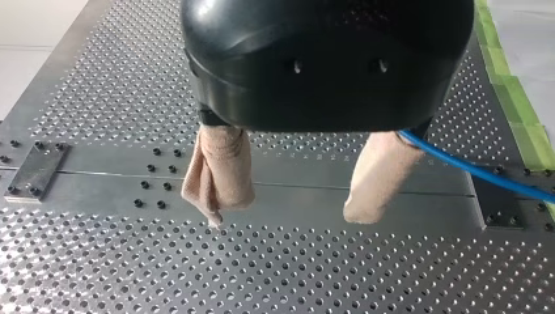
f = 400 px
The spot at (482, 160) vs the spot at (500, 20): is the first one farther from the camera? no
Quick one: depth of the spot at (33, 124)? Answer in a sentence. Relative to the camera, the spot at (33, 124) sits at a depth of 24 inches.
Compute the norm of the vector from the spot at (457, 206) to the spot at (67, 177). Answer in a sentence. The distance from the spot at (457, 206) to the spot at (67, 177) is 21 inches.
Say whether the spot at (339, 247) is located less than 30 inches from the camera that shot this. yes
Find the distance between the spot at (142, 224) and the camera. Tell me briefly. The depth at the spot at (142, 224) is 20 inches.
